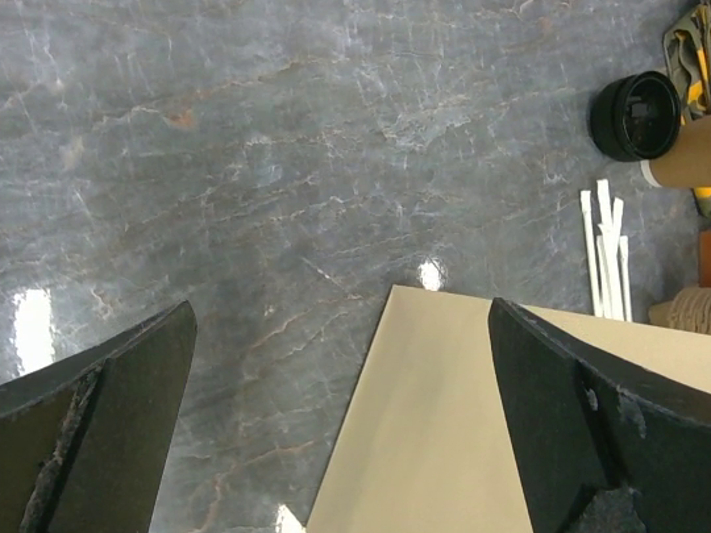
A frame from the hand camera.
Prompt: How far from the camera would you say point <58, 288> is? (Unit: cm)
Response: approx. 33.6 cm

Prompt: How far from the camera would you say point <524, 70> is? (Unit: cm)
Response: approx. 51.7 cm

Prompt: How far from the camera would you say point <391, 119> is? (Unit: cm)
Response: approx. 44.7 cm

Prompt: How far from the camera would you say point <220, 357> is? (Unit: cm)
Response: approx. 38.5 cm

